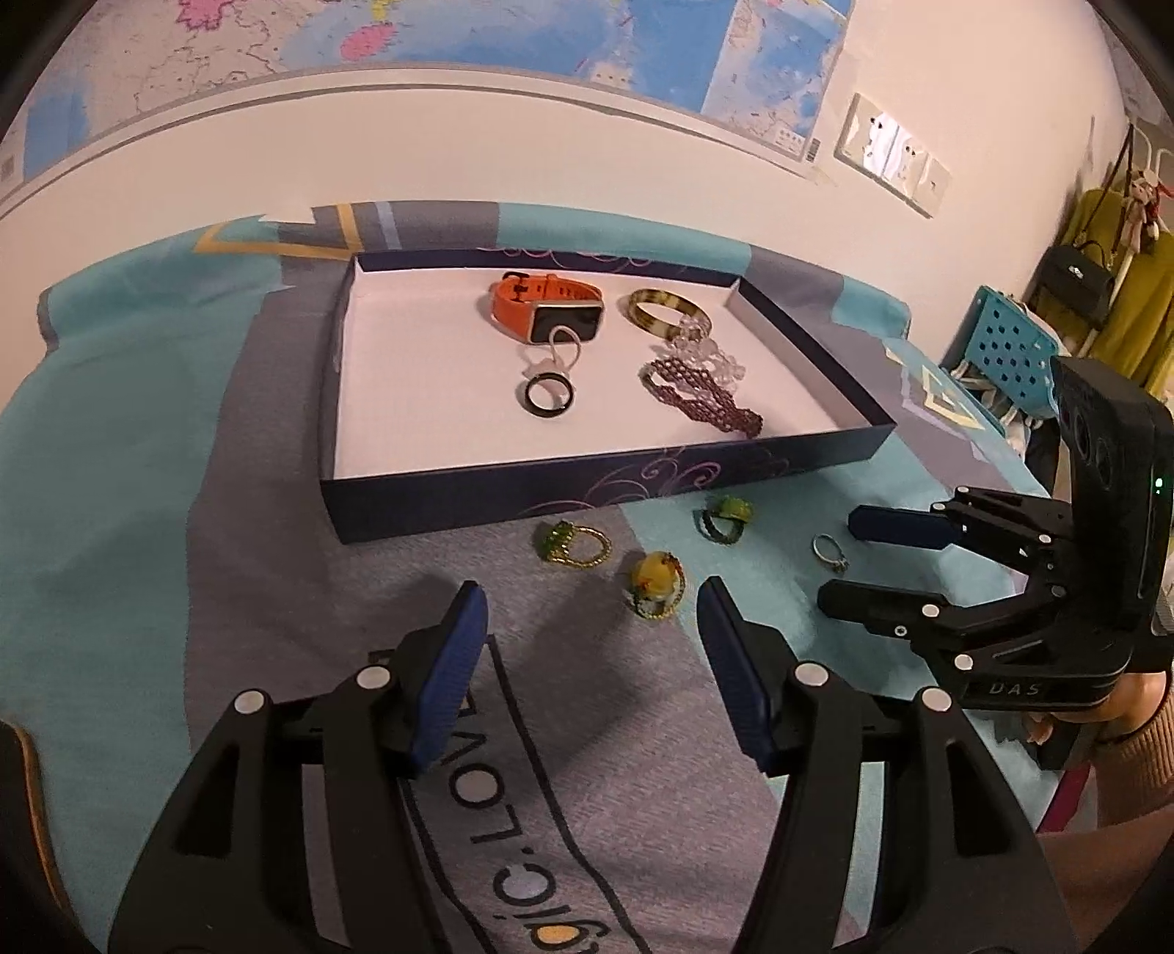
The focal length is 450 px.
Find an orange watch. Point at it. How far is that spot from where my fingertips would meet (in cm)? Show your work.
Where the fingertips would meet: at (589, 591), depth ≈ 13.1 cm
Orange watch: at (532, 306), depth ≈ 22.1 cm
Forward = object depth − fingertip depth = 22.1 − 13.1 = 9.0 cm
Right of the fingertips ≈ -3.0 cm
Down from the fingertips ≈ -12.1 cm
Straight-line distance = √(forward² + right² + down²) = √(9.0² + (-3.0)² + (-12.1)²) = 15.4 cm
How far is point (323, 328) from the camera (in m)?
0.211
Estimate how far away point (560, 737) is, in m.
0.113
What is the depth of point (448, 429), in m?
0.181
